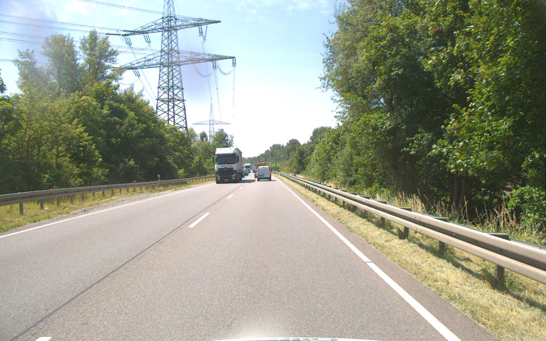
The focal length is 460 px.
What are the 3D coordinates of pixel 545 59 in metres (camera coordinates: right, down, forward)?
(5.69, -2.20, 9.77)

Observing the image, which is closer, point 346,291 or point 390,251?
point 346,291

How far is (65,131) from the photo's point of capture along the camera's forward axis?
97.8ft

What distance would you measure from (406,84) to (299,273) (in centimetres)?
1215

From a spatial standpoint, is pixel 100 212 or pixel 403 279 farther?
pixel 100 212

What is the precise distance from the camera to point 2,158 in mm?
26799

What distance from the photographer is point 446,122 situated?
1563cm

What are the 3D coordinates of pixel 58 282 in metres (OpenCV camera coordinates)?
(-2.93, 1.47, 6.14)

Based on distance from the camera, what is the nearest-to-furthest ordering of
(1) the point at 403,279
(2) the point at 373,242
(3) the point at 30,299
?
(3) the point at 30,299
(1) the point at 403,279
(2) the point at 373,242

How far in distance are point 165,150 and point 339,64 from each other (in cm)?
4337

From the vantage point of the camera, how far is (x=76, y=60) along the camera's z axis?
54144 mm

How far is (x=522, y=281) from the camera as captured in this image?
18.9ft

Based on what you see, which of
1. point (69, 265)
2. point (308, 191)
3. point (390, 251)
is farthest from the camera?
point (308, 191)

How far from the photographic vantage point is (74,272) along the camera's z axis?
6.85 m

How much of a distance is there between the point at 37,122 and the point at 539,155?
85.3 feet

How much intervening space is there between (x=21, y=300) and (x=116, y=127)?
44.1 meters

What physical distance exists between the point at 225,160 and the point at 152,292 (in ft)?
162

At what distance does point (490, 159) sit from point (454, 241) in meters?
6.42

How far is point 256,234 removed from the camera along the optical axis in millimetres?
10685

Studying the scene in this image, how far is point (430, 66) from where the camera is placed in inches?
597

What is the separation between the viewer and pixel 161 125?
216ft

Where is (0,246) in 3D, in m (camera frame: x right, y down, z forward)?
(-5.38, 1.47, 8.92)
